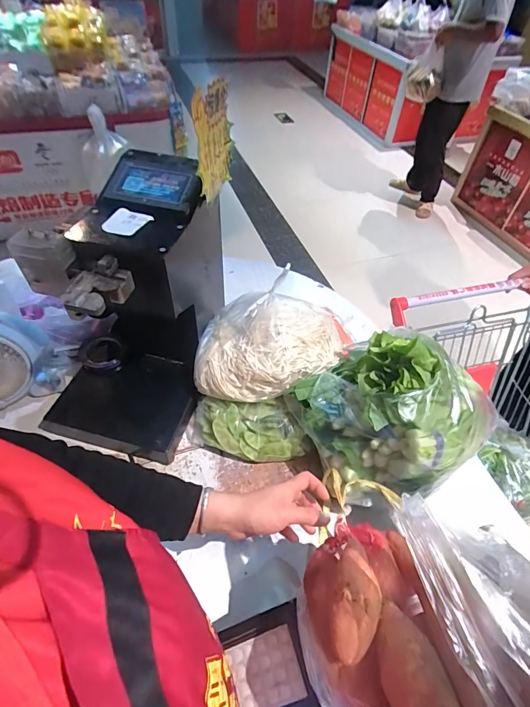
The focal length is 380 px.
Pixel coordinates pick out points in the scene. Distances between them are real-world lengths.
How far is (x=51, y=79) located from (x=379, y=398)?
8.955 feet

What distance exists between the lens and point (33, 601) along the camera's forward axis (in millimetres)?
205

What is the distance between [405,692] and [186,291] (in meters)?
0.63

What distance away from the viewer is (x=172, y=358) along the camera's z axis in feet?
2.63

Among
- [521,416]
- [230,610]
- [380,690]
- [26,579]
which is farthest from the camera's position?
[521,416]

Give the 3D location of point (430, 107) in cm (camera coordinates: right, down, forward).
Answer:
(94.6, -140.8, 216.2)

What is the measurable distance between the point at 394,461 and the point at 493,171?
2500mm

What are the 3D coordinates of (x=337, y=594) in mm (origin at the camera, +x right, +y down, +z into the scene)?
(73, 244, 383)

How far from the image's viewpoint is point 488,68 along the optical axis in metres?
1.91

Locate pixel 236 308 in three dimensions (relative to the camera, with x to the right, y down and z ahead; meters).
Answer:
(-0.053, -0.085, 0.712)

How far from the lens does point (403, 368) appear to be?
55.5cm

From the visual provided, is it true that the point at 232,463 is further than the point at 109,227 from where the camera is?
Yes

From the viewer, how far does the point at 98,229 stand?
0.54 metres

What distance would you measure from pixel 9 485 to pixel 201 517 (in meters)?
0.25

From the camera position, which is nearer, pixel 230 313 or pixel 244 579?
pixel 244 579

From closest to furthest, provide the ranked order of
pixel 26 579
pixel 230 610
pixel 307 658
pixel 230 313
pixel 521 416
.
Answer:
1. pixel 26 579
2. pixel 307 658
3. pixel 230 610
4. pixel 230 313
5. pixel 521 416

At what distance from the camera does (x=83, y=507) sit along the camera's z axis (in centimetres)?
27.8

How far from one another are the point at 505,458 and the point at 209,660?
890mm

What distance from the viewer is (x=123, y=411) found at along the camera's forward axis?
73.5 centimetres

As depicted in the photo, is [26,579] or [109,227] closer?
[26,579]

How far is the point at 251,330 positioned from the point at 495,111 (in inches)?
94.89

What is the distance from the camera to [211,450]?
0.73 m

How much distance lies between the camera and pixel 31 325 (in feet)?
2.27
